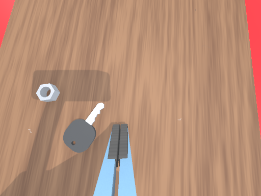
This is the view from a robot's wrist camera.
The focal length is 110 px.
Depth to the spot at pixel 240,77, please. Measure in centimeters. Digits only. 11.6
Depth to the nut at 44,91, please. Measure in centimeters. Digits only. 11.6
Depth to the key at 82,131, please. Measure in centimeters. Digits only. 10.8
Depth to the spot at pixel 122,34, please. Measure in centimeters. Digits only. 12.9
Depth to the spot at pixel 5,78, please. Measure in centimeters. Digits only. 12.4
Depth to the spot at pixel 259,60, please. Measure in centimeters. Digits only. 11.8
